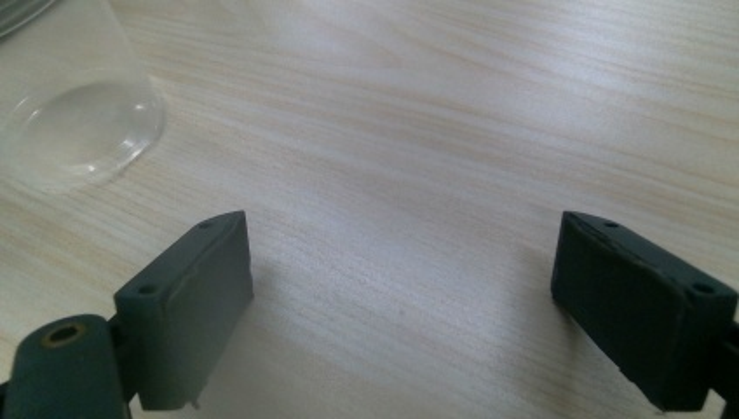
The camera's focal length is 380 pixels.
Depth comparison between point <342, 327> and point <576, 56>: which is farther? point <576, 56>
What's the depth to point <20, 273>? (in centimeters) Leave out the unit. 11.2
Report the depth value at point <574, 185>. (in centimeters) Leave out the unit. 12.3
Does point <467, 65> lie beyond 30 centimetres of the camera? no
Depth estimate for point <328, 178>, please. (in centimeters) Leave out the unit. 12.6
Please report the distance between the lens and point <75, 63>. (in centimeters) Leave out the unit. 15.1
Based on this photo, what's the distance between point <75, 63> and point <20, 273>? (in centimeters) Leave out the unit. 8.8
